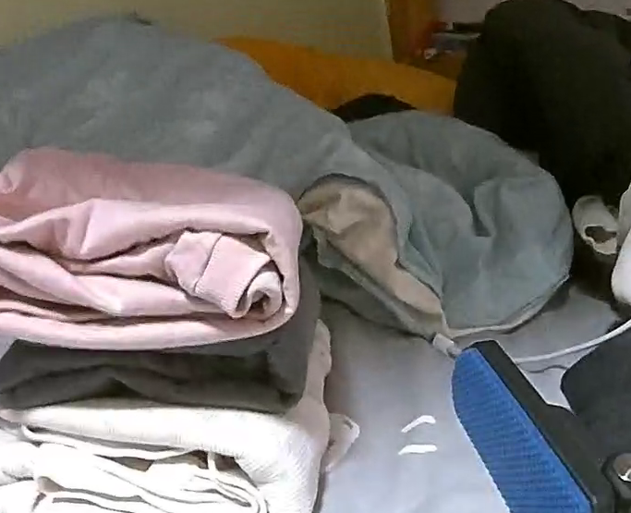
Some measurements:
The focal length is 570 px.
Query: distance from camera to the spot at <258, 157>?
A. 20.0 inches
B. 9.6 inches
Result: A
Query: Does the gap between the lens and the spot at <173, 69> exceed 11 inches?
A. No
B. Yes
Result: B
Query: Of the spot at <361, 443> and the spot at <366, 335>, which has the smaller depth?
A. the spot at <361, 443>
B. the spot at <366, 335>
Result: A
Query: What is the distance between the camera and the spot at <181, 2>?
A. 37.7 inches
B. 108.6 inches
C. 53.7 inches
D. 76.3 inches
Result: A
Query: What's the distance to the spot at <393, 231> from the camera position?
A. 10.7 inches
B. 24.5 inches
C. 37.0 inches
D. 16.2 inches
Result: D
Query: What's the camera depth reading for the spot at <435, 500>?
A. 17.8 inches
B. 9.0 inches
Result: B
